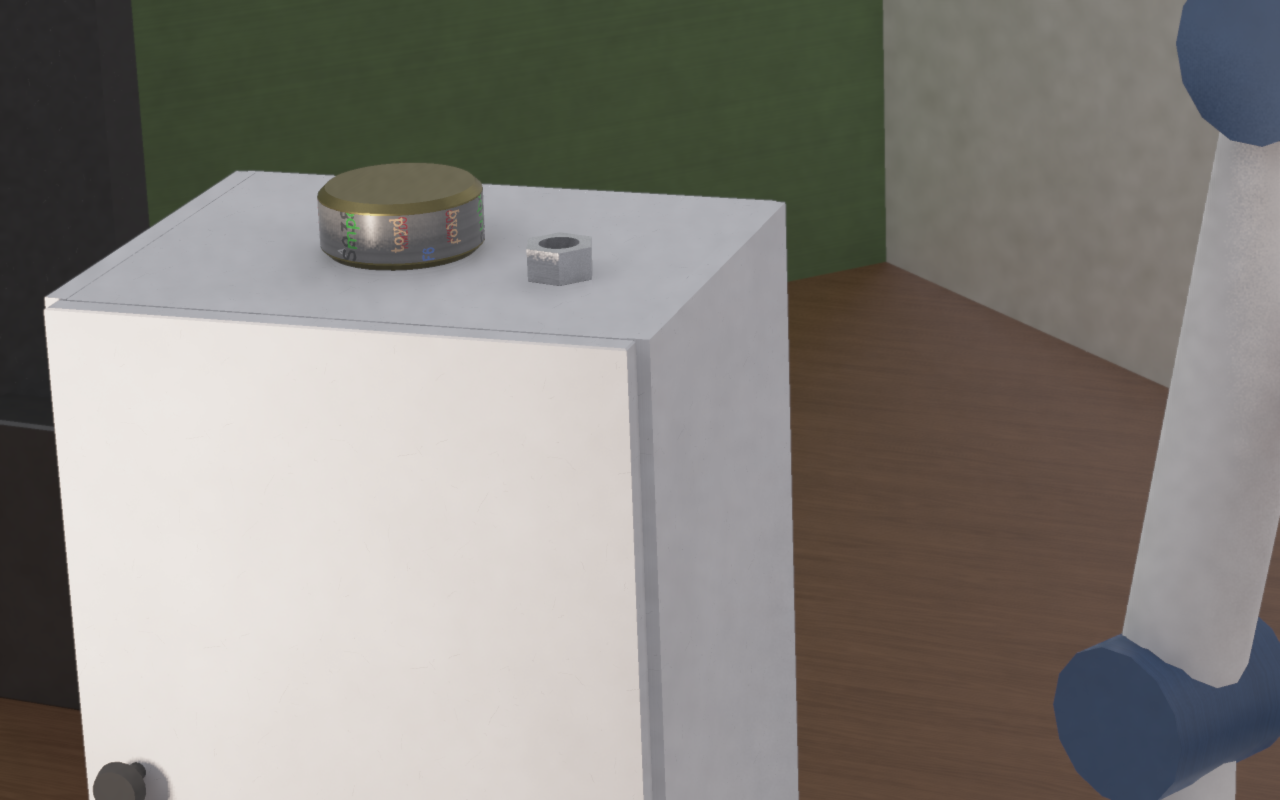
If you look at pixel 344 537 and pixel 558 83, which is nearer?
pixel 344 537

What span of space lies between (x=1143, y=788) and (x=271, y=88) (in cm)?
374.6

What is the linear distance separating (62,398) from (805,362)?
401.7cm

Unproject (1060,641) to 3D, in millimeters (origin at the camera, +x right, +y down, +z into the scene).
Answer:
(543, 312, 4715)

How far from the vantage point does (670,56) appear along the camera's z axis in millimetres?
5970

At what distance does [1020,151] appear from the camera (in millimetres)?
5865

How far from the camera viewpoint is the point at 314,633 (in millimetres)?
1823

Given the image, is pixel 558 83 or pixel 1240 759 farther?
pixel 558 83

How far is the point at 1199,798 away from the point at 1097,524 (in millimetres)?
3042

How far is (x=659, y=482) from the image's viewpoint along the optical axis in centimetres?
176.0

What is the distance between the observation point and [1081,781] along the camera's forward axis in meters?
4.320

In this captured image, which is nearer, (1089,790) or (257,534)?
(257,534)

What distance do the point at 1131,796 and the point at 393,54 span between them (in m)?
3.795

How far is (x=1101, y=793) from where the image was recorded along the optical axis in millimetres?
2082

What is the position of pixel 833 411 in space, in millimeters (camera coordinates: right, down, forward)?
(296, 18, 5579)

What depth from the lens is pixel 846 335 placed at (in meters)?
5.924

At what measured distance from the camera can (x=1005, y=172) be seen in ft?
19.407

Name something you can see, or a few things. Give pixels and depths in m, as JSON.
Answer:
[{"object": "nut", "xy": [559, 259], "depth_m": 1.810}]
